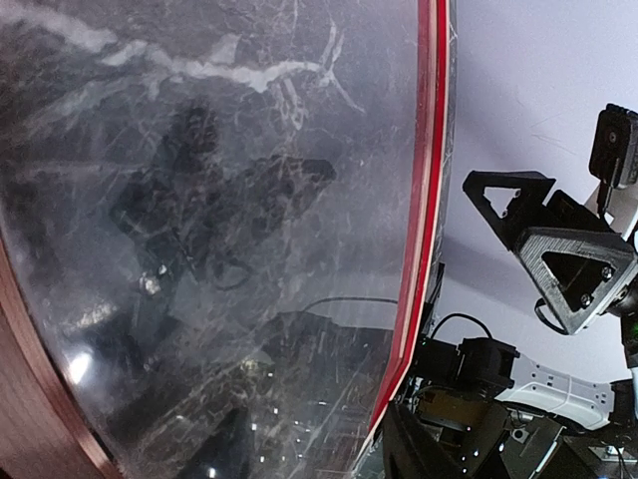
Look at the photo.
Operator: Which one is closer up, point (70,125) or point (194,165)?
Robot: point (70,125)
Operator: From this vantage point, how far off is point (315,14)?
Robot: ~11.4 cm
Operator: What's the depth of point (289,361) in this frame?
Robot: ~15.6 cm
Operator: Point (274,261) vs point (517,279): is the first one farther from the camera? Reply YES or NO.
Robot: NO
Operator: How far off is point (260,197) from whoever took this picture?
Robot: ~11.3 cm
